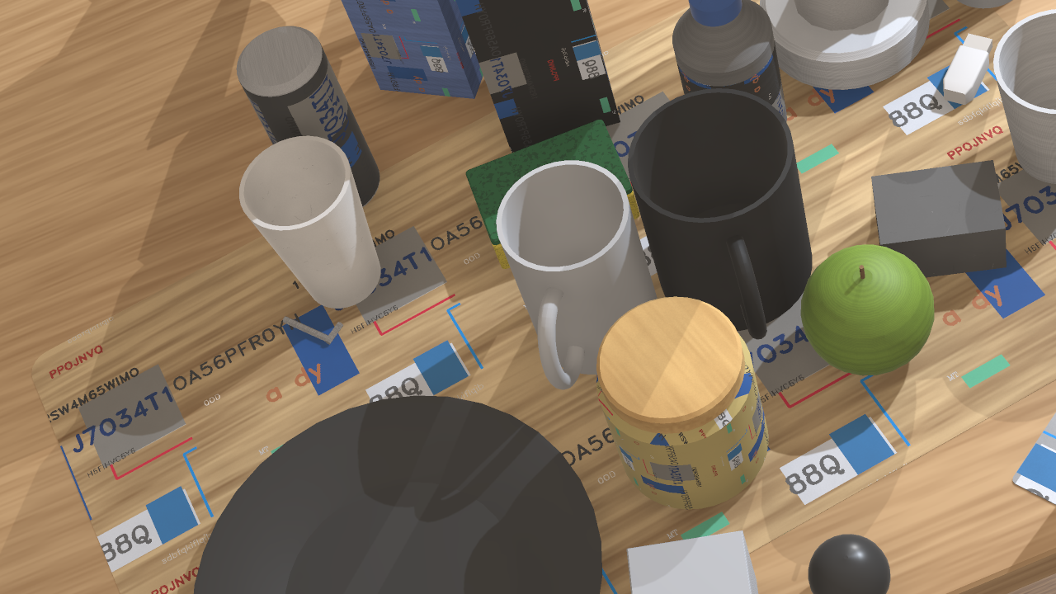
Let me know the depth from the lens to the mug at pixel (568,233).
~45.6 inches

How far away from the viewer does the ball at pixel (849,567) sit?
~39.8 inches

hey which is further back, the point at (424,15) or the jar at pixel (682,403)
the point at (424,15)

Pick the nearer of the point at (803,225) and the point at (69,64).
the point at (803,225)

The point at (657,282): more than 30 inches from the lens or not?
yep

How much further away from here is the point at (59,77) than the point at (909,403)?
~11.1 inches

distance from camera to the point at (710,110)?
~44.1 inches

